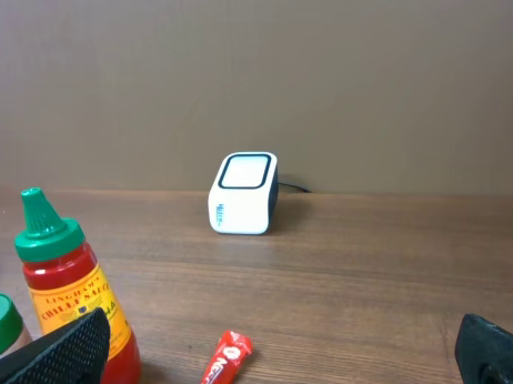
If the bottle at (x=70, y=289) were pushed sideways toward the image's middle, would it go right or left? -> Right.
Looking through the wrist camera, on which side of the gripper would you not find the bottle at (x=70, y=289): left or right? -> Right.
